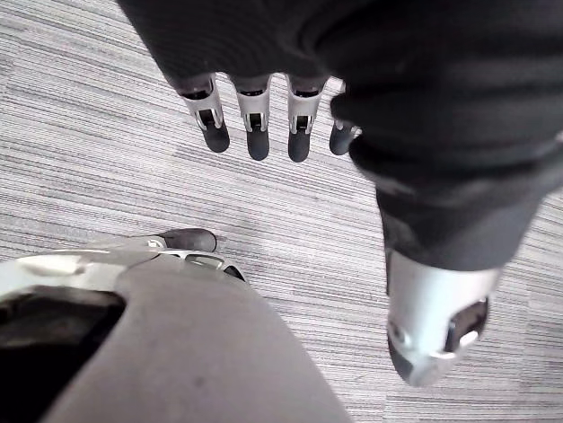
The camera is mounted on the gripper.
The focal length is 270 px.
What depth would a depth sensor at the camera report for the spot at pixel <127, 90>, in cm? around 54.6 cm
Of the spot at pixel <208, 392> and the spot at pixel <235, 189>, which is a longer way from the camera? the spot at pixel <235, 189>
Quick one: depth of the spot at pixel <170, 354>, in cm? around 8.5 cm
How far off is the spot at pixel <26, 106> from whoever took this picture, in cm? around 50.5 cm
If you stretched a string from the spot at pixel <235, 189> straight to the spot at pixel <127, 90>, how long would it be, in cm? around 27.6 cm
